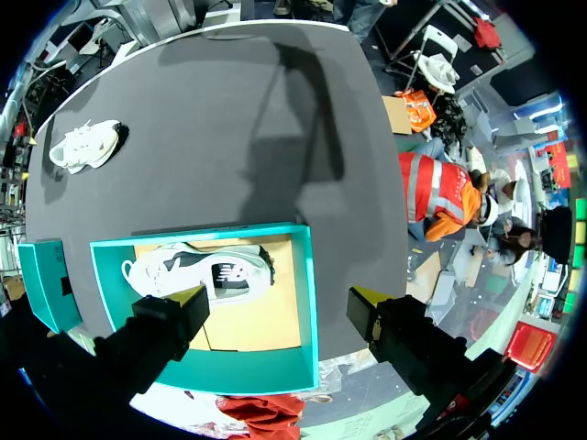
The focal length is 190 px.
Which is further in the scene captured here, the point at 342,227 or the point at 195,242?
the point at 342,227

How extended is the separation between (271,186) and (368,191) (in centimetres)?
21.0

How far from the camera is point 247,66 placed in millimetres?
362

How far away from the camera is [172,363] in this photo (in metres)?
0.283

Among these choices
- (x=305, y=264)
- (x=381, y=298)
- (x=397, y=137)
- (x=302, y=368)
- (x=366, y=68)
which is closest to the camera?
(x=381, y=298)

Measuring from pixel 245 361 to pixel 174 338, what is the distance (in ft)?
1.202

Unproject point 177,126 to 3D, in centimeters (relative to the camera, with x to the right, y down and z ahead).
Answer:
(-24.5, -20.7, 34.8)

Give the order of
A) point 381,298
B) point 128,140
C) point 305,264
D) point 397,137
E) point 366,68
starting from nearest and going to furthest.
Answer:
1. point 381,298
2. point 305,264
3. point 128,140
4. point 366,68
5. point 397,137

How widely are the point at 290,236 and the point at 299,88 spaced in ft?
1.111

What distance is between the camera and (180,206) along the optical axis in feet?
1.160

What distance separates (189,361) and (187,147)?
1.544 ft

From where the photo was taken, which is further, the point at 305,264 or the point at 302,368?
the point at 302,368

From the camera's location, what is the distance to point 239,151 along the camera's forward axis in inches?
14.39

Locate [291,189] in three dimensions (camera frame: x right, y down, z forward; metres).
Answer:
(0.008, -0.059, 0.378)

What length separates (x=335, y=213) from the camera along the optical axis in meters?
0.388

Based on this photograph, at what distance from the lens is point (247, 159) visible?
0.367 m

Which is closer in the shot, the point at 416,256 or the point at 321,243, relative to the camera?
the point at 321,243

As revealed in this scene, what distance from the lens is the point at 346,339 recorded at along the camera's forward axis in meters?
0.397

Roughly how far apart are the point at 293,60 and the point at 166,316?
21.56 inches

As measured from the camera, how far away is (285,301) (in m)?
0.373

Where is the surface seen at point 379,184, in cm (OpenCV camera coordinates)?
(20.8, -7.9, 40.0)

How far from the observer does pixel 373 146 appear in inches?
15.67

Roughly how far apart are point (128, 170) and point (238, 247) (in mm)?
332
